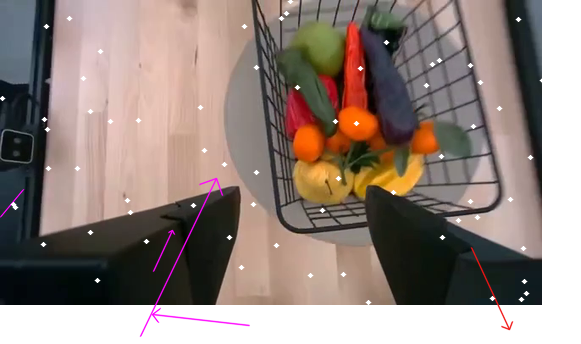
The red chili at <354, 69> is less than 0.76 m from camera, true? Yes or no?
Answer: yes
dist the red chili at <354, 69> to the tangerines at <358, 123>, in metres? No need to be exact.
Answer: Taking depth into account, the red chili at <354, 69> and the tangerines at <358, 123> are 0.08 m apart.
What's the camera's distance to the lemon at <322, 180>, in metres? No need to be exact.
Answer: The camera sees the lemon at <322, 180> at a depth of 0.31 m.
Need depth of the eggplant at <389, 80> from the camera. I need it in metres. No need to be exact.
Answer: Relative to the camera, the eggplant at <389, 80> sits at a depth of 0.29 m.
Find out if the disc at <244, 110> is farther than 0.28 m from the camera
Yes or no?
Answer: yes
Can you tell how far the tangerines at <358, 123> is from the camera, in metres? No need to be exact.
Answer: Relative to the camera, the tangerines at <358, 123> sit at a depth of 0.29 m.
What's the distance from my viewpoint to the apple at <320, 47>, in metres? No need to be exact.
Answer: The distance from the camera to the apple at <320, 47> comes out to 0.34 m.
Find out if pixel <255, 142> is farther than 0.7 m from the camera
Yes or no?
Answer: no
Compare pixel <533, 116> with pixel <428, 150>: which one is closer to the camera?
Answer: In the comparison between pixel <533, 116> and pixel <428, 150>, the closer to the camera is pixel <428, 150>.
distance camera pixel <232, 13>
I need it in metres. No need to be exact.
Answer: From the viewpoint of this photo, pixel <232, 13> is 0.43 m away.
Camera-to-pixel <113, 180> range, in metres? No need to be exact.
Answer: The depth at pixel <113, 180> is 0.40 m.
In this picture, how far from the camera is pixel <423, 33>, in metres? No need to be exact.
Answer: The camera is separated from pixel <423, 33> by 0.41 m.
